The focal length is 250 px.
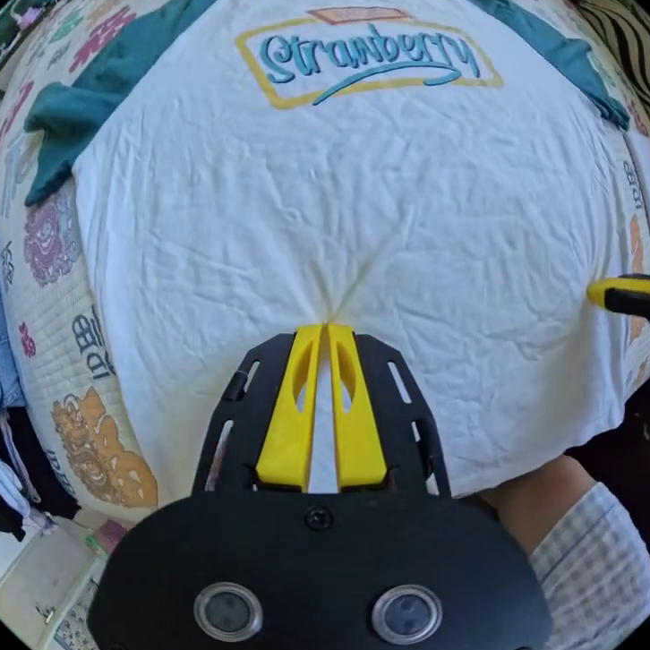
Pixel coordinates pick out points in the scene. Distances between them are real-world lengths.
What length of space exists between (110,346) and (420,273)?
250 mm

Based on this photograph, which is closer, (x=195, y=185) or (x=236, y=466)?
(x=236, y=466)

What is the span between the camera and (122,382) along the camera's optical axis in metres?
0.171

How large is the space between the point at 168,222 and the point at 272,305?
99 millimetres

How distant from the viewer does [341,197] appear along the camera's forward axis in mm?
146

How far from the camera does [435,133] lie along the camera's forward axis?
0.136 meters

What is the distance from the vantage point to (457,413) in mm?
172

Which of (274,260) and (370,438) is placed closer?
(370,438)

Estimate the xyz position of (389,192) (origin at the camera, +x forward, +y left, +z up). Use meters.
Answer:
(0.145, -0.042, 0.085)

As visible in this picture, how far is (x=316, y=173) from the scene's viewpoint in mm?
143

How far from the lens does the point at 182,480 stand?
0.200 m

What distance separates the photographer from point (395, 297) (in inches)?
6.21

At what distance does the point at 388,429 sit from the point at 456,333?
11.8cm

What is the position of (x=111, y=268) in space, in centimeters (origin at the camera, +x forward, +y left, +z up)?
(15.3, 17.0, 4.4)

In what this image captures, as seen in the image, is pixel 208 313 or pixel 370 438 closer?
pixel 370 438

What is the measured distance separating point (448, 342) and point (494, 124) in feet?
0.590

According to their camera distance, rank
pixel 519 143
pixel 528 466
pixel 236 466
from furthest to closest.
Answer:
pixel 528 466
pixel 519 143
pixel 236 466

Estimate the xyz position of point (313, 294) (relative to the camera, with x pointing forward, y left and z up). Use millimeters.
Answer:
(158, 7, 20)

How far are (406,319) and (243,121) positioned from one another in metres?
0.178

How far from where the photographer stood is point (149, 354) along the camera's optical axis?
170 millimetres

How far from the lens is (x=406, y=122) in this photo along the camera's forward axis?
135 millimetres

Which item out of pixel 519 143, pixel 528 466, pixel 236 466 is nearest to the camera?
pixel 236 466

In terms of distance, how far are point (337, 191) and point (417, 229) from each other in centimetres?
5.7
